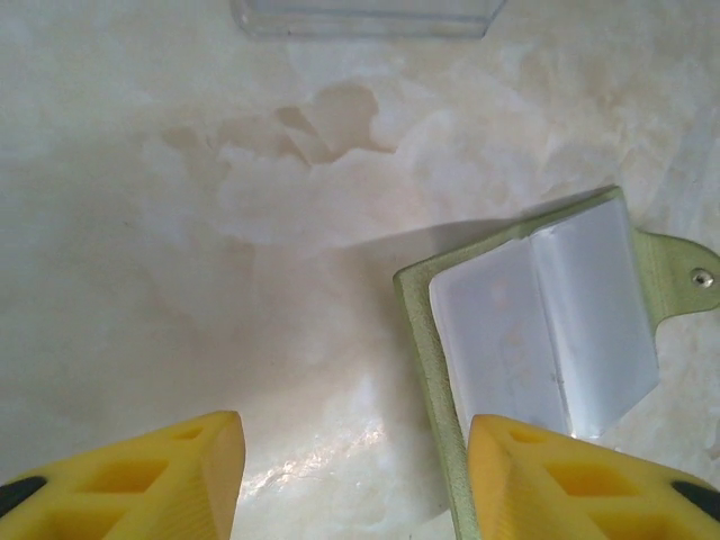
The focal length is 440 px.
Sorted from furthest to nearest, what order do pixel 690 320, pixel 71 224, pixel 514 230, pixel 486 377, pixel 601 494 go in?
pixel 690 320
pixel 514 230
pixel 486 377
pixel 71 224
pixel 601 494

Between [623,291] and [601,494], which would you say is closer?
[601,494]

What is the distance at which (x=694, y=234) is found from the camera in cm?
26.2

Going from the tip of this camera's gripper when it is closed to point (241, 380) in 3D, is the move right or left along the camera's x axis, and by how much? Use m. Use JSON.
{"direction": "left", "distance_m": 0.035}

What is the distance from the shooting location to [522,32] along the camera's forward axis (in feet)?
0.649

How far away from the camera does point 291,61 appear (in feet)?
0.482

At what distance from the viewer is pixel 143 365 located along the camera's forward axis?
124mm

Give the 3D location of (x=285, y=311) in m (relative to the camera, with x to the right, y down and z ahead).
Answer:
(-0.022, 0.012, 0.144)

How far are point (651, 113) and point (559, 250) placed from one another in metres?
0.123

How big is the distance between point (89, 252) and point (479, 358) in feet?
0.431

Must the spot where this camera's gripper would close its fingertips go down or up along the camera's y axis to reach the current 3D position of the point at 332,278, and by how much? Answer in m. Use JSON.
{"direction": "up", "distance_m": 0.033}

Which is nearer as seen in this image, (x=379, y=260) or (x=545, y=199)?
(x=379, y=260)

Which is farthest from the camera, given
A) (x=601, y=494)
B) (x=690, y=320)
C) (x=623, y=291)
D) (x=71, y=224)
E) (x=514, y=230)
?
(x=690, y=320)

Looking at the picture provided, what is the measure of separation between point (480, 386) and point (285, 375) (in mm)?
71

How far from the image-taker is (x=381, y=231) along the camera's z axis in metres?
0.162

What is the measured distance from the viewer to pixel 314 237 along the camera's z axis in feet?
0.490

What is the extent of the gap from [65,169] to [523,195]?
0.172m

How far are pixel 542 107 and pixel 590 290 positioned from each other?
87 millimetres

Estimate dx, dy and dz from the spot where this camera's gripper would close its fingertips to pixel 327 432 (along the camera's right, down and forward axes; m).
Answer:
(-0.009, 0.020, 0.056)

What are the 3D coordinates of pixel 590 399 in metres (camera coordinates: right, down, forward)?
(0.106, 0.056, 0.195)

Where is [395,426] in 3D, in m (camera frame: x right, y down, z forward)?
(0.016, 0.056, 0.162)

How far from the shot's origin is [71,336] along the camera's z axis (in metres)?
0.116

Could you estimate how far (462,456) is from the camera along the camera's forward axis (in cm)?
15.2

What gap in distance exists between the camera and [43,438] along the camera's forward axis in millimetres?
113

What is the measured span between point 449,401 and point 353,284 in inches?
2.03

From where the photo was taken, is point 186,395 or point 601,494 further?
point 186,395

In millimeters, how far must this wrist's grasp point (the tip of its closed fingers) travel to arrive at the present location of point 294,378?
55
